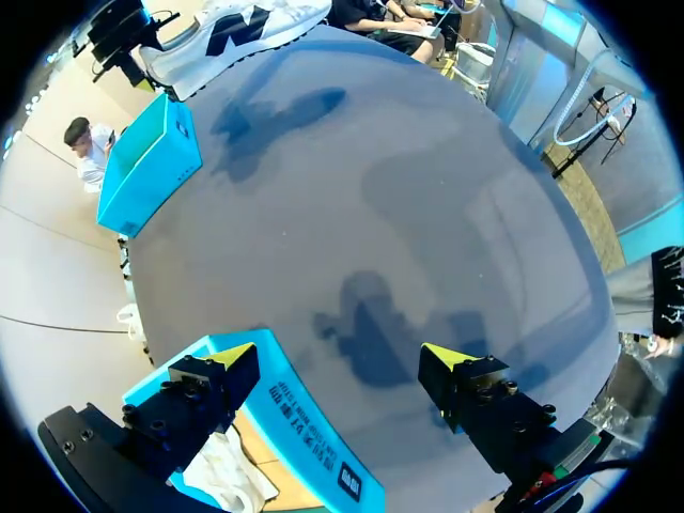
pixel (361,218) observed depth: 34 centimeters
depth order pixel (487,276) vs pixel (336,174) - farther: pixel (336,174)
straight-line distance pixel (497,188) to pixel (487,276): 16 centimeters
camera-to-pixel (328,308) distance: 32 centimeters
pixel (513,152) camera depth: 33 centimeters
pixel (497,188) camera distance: 32 centimeters
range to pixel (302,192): 37 centimeters
